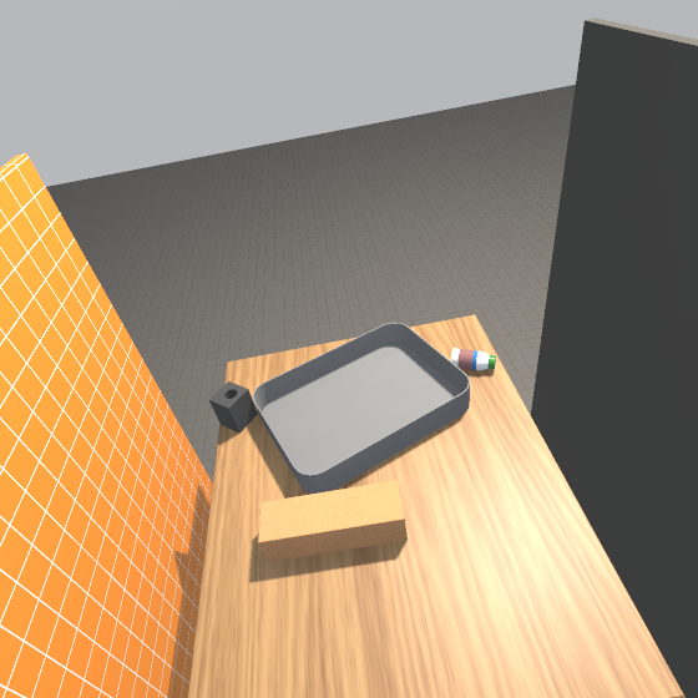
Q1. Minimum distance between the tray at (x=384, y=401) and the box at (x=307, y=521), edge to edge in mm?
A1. 40

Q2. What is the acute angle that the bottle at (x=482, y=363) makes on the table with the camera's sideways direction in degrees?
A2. 19

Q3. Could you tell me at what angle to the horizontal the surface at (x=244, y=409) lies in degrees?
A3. 90

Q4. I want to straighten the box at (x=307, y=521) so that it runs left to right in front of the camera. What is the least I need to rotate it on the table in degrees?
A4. 5

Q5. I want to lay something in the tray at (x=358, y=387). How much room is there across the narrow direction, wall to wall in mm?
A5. 278

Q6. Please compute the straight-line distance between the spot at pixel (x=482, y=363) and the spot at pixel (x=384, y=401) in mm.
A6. 227

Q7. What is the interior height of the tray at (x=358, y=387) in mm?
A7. 59

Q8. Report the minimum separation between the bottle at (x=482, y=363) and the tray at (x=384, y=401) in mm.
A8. 21

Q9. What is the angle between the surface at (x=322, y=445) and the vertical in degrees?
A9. 90

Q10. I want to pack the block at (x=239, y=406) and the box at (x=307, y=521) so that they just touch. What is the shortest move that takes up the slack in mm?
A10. 234

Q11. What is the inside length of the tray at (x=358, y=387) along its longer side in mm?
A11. 383

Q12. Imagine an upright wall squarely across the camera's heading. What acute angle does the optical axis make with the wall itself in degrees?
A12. 50

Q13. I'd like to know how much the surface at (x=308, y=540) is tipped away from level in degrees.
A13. 88

